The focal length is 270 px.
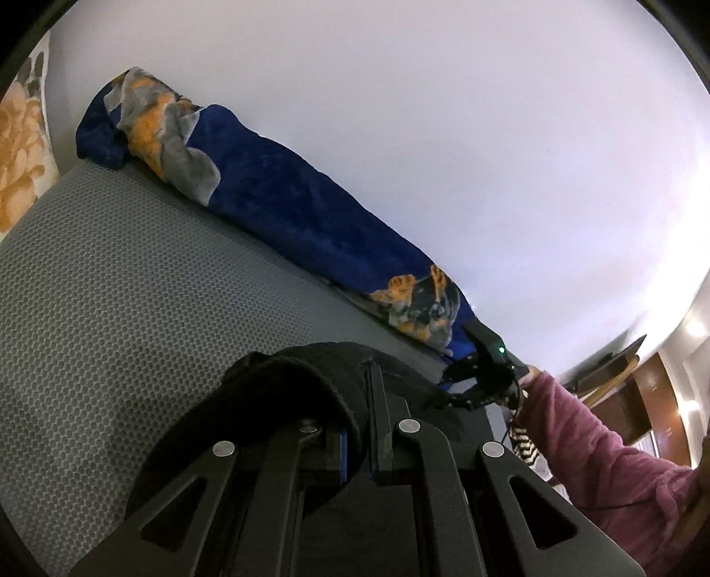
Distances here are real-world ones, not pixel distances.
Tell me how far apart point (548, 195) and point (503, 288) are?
9.97 inches

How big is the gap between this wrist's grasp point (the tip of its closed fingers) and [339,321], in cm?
23.3

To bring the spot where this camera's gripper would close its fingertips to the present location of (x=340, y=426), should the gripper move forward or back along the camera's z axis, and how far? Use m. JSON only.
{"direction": "back", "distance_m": 0.055}

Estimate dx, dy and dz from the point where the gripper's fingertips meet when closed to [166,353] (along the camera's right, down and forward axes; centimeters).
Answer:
(-13.7, 0.4, 3.2)

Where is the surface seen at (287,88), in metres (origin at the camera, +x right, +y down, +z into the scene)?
(-0.087, -0.275, 0.269)

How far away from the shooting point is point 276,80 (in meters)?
0.26

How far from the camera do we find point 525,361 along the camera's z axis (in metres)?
0.95

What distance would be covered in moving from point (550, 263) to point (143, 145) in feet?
2.52

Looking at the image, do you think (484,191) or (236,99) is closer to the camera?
(236,99)

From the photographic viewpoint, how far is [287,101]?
11.13 inches

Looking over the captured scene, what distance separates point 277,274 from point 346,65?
285mm

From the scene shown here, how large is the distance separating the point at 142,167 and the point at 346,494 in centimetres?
38.0

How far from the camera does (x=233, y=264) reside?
0.26m

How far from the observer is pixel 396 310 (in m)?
0.43

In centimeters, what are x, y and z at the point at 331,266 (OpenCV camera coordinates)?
(-3.1, -4.3, 34.6)

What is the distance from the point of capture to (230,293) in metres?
0.24

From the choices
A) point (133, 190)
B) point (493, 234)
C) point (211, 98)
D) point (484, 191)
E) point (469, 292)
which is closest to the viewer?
point (133, 190)

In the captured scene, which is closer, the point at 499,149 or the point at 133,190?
the point at 133,190

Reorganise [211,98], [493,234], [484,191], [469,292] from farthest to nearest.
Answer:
[469,292], [493,234], [484,191], [211,98]

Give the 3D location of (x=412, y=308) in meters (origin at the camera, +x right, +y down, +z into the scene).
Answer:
(0.092, 0.013, 0.440)

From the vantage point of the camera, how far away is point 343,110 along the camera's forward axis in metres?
0.30

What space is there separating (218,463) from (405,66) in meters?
0.41

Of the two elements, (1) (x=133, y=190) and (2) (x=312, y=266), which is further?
(2) (x=312, y=266)

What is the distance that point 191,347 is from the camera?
0.607 feet

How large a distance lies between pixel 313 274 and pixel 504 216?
356mm

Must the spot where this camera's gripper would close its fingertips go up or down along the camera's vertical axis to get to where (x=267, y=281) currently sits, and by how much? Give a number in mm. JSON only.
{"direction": "up", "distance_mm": 56}

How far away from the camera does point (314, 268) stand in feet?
1.15
